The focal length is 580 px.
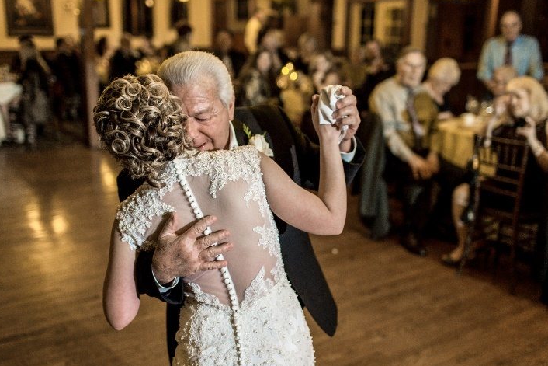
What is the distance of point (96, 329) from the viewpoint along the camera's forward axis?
9.47 feet

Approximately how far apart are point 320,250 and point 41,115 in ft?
16.3

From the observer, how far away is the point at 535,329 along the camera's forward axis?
116 inches

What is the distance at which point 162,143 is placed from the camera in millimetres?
1121

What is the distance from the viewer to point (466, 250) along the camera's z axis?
11.8 ft

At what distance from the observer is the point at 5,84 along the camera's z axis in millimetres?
7390

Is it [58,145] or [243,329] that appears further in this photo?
[58,145]

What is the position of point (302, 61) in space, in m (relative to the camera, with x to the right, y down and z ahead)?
(0.37, -1.59, 7.60)

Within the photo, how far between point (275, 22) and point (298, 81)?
7247 mm

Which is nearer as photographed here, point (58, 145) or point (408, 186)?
point (408, 186)

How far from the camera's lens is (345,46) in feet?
43.9

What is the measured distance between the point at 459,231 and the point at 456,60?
8645 millimetres

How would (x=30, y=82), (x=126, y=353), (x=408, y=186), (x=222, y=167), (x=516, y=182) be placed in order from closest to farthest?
(x=222, y=167) < (x=126, y=353) < (x=516, y=182) < (x=408, y=186) < (x=30, y=82)

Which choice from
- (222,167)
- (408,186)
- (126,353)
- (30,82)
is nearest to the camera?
(222,167)

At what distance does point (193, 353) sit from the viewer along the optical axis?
1291mm

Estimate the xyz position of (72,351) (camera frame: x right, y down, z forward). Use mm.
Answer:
(-933, 780, 2689)

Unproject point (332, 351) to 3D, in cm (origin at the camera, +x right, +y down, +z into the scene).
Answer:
(27, 78, 270)

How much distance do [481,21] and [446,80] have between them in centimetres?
860

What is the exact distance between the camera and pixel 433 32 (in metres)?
11.9

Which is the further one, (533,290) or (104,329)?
(533,290)

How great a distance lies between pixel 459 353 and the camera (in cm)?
270

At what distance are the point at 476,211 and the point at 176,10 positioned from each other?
10837 mm

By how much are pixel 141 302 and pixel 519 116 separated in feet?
7.92
